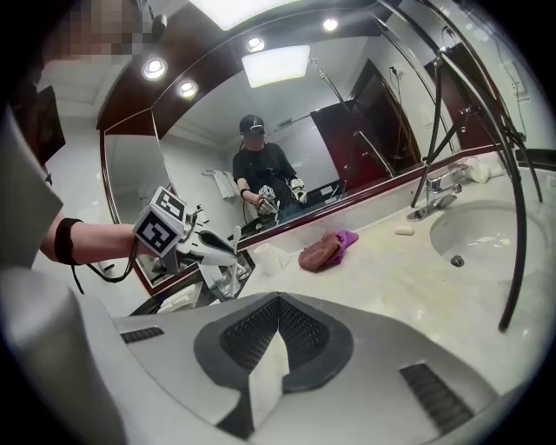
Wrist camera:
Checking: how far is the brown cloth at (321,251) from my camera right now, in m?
0.385 metres.
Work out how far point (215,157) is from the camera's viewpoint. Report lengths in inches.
62.9 inches.
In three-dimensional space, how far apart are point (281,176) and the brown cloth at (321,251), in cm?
89.7 centimetres.
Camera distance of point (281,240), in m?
0.529 metres.
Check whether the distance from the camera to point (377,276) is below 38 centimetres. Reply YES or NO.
YES.
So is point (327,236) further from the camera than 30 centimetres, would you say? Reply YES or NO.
YES.
